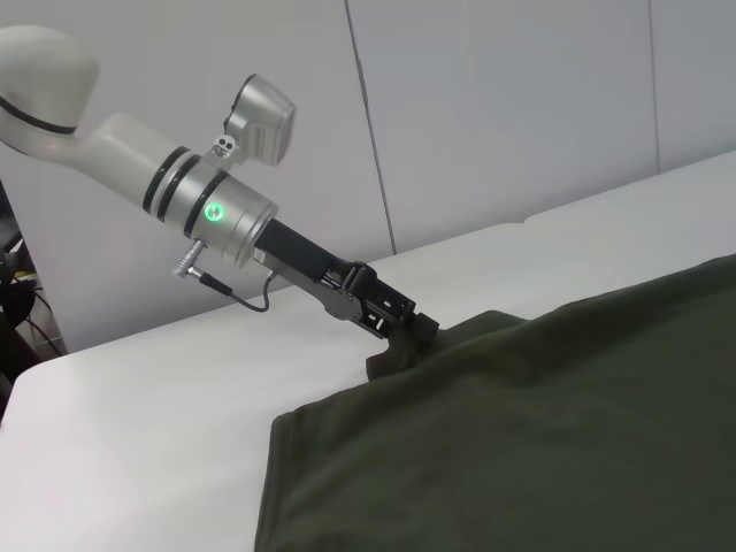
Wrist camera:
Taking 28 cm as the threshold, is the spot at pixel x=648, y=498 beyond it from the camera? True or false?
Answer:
True.
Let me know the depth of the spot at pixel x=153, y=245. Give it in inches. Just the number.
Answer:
31.8
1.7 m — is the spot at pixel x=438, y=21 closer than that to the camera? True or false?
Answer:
True.
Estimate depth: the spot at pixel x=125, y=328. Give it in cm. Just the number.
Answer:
82.8
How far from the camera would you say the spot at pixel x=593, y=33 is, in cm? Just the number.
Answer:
87.4
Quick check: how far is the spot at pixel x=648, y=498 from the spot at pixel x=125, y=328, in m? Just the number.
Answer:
0.636
